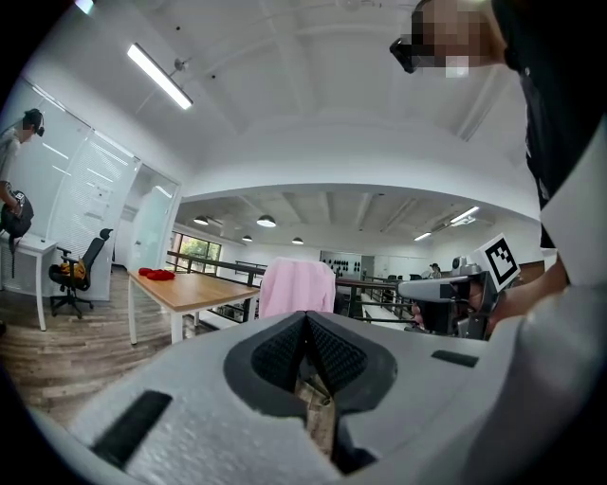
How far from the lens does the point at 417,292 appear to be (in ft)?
0.522

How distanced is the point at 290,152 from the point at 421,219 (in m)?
5.973

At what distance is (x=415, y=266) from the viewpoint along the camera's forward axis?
5855 mm

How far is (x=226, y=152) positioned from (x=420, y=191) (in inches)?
139.99

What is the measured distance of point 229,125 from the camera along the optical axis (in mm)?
2315

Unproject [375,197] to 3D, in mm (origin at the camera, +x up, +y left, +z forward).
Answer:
(1599, -2514, 4656)

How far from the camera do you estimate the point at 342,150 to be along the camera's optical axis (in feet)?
6.164

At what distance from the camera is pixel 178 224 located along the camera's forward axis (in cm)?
464.5

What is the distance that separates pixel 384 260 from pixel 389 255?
36.6 cm

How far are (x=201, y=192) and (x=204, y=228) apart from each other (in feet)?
13.941

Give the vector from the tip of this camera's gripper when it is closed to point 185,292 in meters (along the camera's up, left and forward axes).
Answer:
(-0.331, 0.919, 0.771)

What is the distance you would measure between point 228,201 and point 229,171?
396.4cm

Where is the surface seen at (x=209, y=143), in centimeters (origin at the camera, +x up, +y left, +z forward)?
(244.0, 233.5, 271.7)

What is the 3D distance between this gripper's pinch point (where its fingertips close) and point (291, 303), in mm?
628

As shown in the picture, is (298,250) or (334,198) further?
(298,250)

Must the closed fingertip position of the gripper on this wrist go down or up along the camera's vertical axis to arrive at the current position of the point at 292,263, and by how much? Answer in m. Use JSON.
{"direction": "down", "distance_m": 0.057}

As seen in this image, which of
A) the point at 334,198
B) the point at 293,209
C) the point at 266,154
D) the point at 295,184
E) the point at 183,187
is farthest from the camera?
the point at 293,209

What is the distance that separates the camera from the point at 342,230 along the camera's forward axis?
275.69 inches

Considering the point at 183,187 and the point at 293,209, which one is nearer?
the point at 183,187

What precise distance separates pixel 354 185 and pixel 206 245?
7.372 meters

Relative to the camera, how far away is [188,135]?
2231mm

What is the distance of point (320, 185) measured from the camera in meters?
1.847

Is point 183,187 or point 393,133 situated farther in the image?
point 183,187

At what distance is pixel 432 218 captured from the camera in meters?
4.719

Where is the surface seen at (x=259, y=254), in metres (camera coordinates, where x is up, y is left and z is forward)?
(-0.596, 2.229, 6.923)

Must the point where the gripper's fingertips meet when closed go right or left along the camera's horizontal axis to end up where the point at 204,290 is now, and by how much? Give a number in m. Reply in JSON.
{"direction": "left", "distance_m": 0.886}

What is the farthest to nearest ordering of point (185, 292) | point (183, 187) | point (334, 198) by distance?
1. point (334, 198)
2. point (183, 187)
3. point (185, 292)
